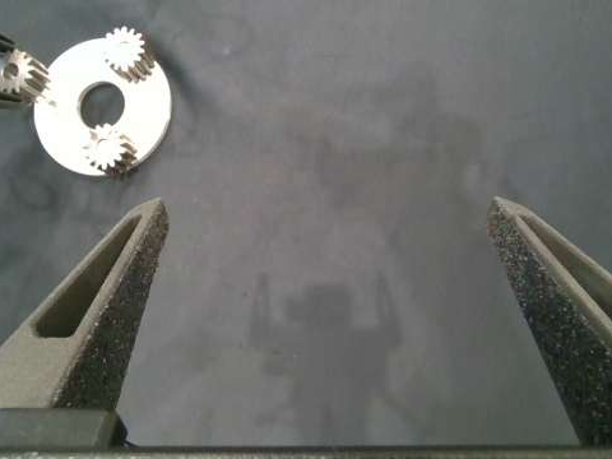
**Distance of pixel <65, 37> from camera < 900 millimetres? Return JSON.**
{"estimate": true}

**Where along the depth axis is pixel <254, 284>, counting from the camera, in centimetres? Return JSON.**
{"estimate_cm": 37.9}

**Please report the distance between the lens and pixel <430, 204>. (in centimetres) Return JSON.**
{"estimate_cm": 38.0}

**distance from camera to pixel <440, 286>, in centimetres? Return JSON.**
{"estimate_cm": 37.2}

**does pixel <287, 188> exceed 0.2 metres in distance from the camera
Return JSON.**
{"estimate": true}

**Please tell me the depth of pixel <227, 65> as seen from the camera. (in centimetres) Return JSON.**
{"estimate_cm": 40.0}

